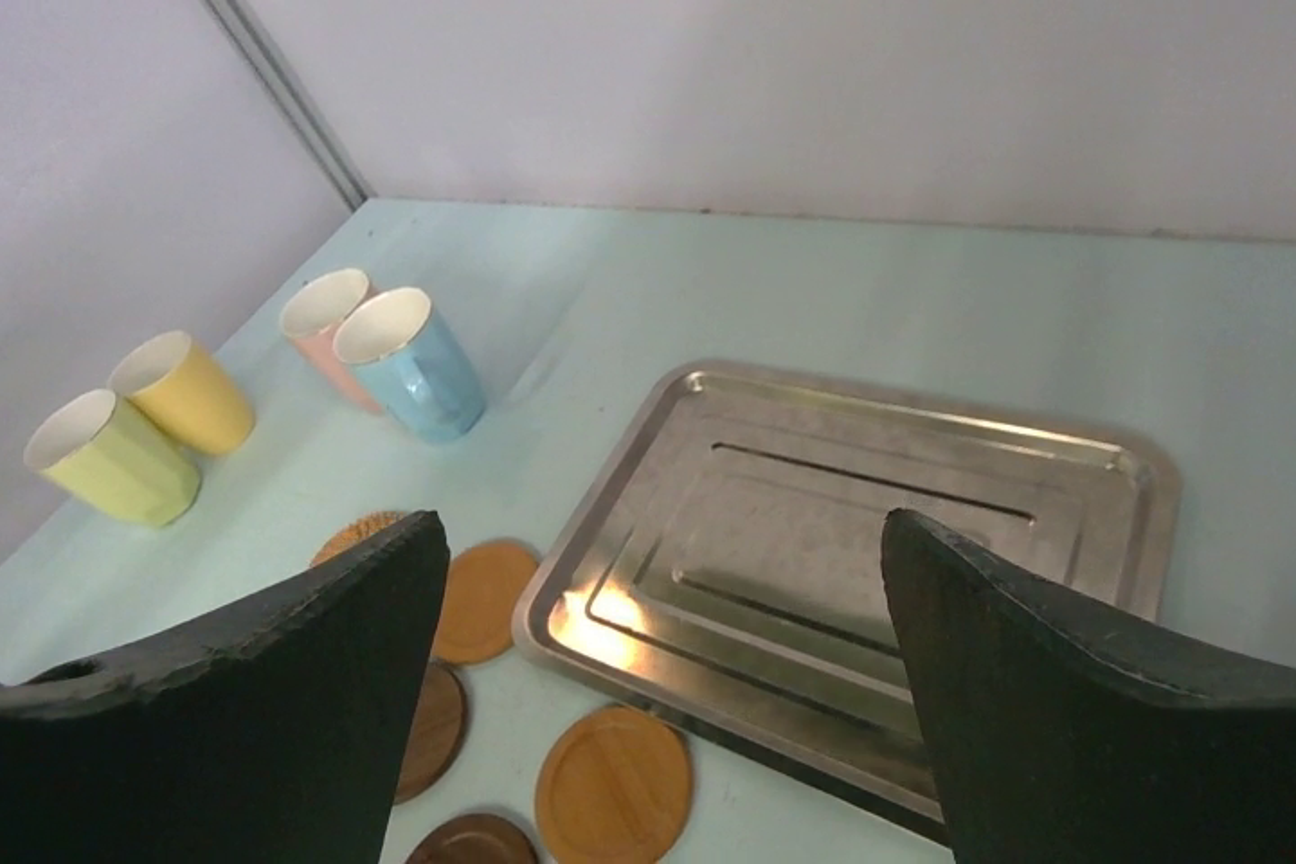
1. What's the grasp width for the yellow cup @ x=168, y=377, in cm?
A grasp on the yellow cup @ x=168, y=377 requires a jaw opening of about 7.1 cm.
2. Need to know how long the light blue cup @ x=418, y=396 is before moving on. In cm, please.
The physical length of the light blue cup @ x=418, y=396 comes to roughly 12.7 cm.
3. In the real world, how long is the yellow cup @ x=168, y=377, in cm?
Physically, the yellow cup @ x=168, y=377 is about 12.2 cm in length.
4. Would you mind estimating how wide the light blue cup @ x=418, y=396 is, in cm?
Edge to edge, the light blue cup @ x=418, y=396 spans 7.6 cm.
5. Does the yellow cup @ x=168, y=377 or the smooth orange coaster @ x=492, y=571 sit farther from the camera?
Of the yellow cup @ x=168, y=377 and the smooth orange coaster @ x=492, y=571, the camera is farther from the yellow cup.
